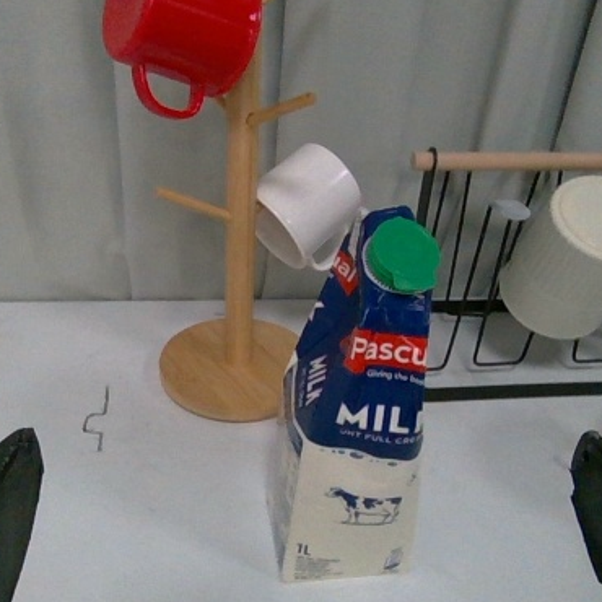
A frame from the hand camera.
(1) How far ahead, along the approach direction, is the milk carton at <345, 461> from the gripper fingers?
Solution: About 15.0 cm, forward only.
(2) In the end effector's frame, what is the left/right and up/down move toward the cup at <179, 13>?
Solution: To line the gripper up with the cup at <179, 13> in its own frame, it should move 3.8 cm left and 2.9 cm up.
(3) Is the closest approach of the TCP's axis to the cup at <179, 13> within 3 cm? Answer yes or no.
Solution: no
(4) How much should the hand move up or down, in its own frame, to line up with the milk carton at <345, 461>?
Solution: The up/down offset of the milk carton at <345, 461> from the tool axis, in the tool frame, is 15.0 cm down.
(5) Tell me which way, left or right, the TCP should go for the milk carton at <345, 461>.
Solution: Right!
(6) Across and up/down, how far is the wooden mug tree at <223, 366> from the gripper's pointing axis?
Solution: The gripper should go 1.8 cm left and 23.7 cm down.
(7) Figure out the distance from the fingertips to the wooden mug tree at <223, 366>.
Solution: It measures 42.0 cm.
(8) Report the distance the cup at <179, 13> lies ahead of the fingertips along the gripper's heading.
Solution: 29.3 cm ahead.
